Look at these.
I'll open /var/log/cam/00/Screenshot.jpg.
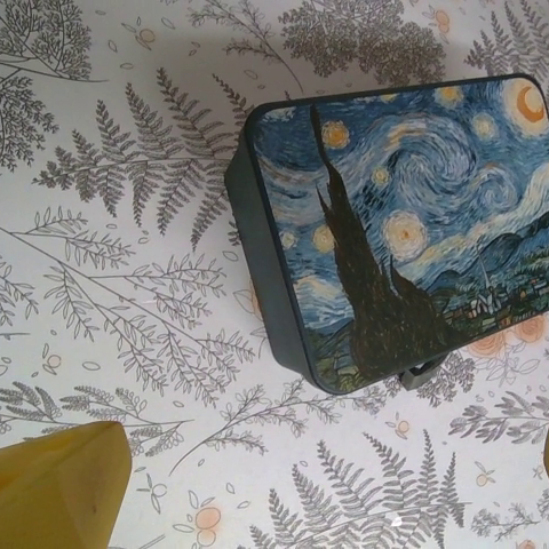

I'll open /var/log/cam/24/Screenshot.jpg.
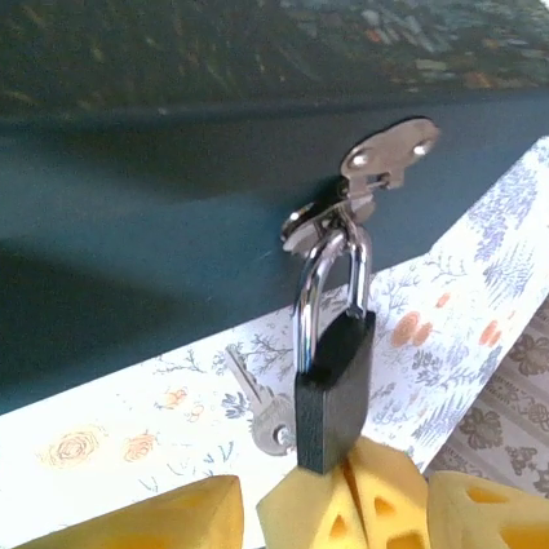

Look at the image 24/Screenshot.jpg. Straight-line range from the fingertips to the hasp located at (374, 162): 61 mm.
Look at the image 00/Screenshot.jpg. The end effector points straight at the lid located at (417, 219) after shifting 39 mm to the right and 4 mm up.
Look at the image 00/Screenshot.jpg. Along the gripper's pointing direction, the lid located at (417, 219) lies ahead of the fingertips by 131 mm.
